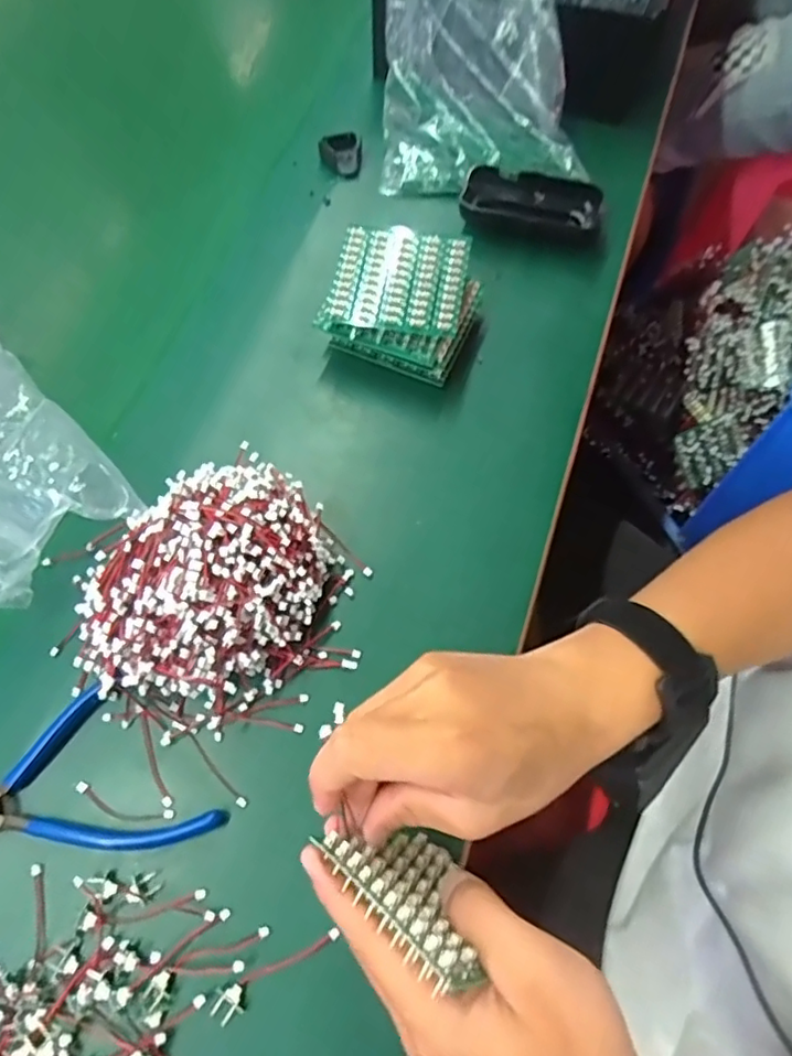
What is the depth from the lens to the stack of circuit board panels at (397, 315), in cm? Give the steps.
Edge pixels: (465, 237), (415, 379)
True span parallel to the image plane ≈ 10.6 cm
Apparent span = √((465 - 415)² + (379 - 237)²) = 151 px
Focal length ≈ 650 px
Depth = focal length · true span / apparent span = 650 · 10.6 / 151 = 45.6 cm
